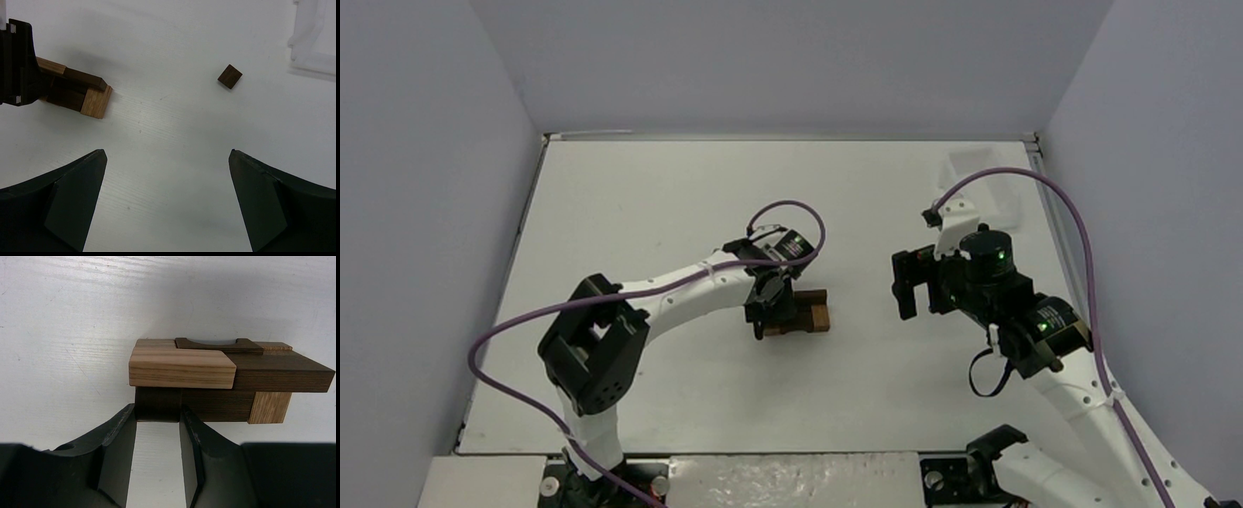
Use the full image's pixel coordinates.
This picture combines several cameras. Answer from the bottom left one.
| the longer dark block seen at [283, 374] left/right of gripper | right |
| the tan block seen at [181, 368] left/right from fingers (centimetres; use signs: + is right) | 1.4 |
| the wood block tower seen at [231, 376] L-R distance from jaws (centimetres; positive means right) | 4.2 |
